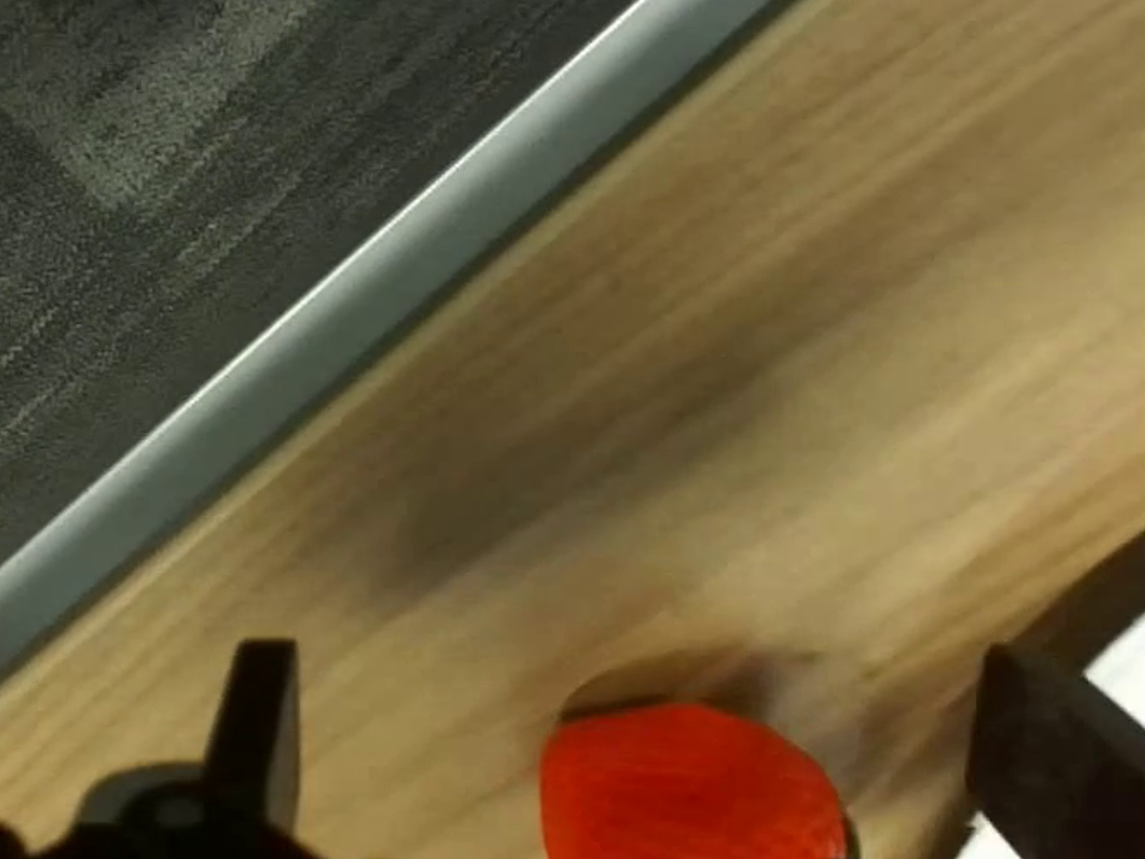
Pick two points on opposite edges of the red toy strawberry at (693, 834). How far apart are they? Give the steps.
Physical size ≈ 4.6 cm
Endpoints: (542, 834), (856, 834)
Size in pixels = 856 - 542 = 314 px
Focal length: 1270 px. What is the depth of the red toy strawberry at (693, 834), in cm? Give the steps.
Distance = focal length · physical size / size in pixels = 1270 · 4.6 / 314 = 18.6 cm
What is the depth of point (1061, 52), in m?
0.17
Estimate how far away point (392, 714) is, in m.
0.21
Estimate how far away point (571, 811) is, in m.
0.19
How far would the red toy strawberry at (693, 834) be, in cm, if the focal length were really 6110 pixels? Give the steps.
Distance = focal length · physical size / size in pixels = 6110 · 4.6 / 314 = 89.5 cm
